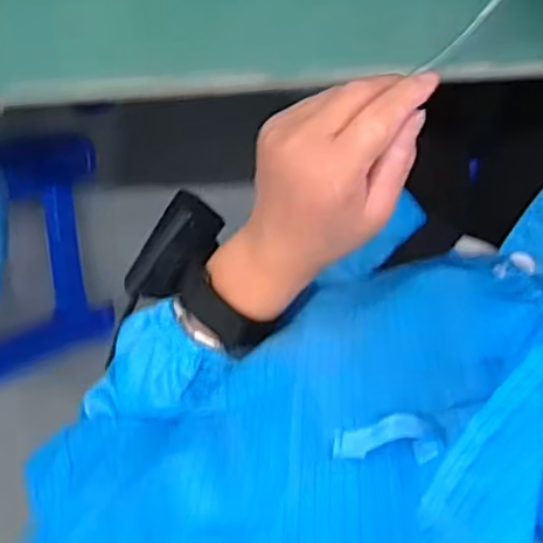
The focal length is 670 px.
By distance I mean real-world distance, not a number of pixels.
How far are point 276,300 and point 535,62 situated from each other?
21.1 centimetres

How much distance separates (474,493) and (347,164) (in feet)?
0.53

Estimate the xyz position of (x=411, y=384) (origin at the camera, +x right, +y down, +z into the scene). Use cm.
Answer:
(6.3, 4.9, 30.5)

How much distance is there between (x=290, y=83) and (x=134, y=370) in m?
0.20

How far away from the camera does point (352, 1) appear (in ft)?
1.30

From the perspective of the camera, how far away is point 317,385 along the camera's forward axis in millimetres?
313

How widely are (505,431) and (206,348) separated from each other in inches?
7.97

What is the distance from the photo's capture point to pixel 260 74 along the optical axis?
41.1cm

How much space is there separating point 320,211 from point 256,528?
149 mm

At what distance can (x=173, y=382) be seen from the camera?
0.40 m

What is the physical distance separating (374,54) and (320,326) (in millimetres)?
174

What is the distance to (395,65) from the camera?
40.2cm

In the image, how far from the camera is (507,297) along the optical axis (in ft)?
1.12

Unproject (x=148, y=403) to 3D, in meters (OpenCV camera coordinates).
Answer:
(-0.068, 0.072, 0.399)

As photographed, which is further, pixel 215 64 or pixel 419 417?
pixel 215 64

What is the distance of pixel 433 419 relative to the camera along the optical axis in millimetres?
282

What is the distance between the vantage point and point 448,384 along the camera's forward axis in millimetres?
300

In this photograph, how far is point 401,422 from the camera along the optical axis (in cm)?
28.4

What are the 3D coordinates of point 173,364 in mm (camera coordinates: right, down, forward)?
(-56, 52, 402)
